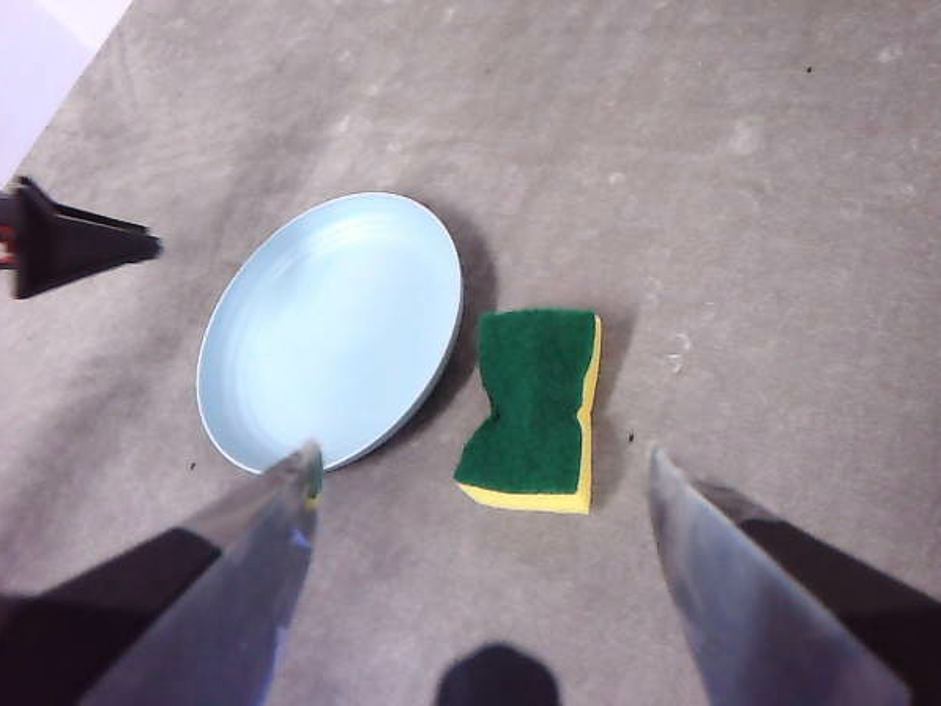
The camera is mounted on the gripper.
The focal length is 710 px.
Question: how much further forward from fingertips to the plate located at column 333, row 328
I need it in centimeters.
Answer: The remaining forward travel before the fingers are even with the plate located at column 333, row 328 is 32.6 cm.

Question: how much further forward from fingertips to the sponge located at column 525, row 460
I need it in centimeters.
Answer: The remaining forward travel before the fingers are even with the sponge located at column 525, row 460 is 18.4 cm.

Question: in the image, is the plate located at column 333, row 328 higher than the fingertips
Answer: Yes.

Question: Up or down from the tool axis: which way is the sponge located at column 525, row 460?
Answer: In gripper coordinates, pointing straight at the sponge located at column 525, row 460 requires the gripper to move down.

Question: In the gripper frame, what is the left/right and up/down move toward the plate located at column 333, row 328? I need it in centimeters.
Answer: The in-plane displacement from the gripper axis to the plate located at column 333, row 328 amounts to 10.2 cm left and 10.1 cm down.

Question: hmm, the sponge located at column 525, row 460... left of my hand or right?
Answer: The lateral correction needed for the sponge located at column 525, row 460 is to the right.

